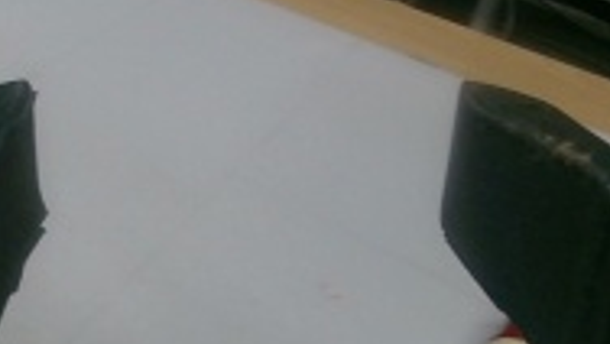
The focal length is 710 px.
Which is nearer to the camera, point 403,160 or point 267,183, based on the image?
point 267,183

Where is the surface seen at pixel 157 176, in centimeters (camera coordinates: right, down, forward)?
(-6.5, 0.2, 30.7)

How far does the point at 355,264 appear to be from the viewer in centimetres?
29.3

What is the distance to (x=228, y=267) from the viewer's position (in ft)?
0.911

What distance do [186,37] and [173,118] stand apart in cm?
7.6

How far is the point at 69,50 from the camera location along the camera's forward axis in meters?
0.364

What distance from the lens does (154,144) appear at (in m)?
0.322

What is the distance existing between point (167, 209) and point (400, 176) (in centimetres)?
11.1

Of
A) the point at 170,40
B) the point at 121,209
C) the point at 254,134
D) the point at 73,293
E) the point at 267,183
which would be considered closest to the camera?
the point at 73,293

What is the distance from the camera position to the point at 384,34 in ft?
1.538

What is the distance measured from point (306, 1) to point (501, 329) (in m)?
0.275

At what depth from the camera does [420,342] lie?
0.891ft

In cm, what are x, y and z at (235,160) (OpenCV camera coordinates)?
(-3.3, -0.5, 32.4)

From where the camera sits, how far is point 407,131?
366 mm

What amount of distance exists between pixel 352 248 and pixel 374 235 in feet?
0.044

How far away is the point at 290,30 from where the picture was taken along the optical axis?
0.417 meters

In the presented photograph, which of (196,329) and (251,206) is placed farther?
(251,206)

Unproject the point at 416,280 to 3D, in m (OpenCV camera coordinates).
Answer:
(0.042, 0.042, 0.293)

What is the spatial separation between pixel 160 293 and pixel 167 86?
5.17 inches

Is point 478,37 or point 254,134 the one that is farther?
point 478,37

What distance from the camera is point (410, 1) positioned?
180.5 cm

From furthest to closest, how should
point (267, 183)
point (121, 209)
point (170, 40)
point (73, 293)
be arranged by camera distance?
point (170, 40), point (267, 183), point (121, 209), point (73, 293)

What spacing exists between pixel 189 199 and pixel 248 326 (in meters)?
0.065
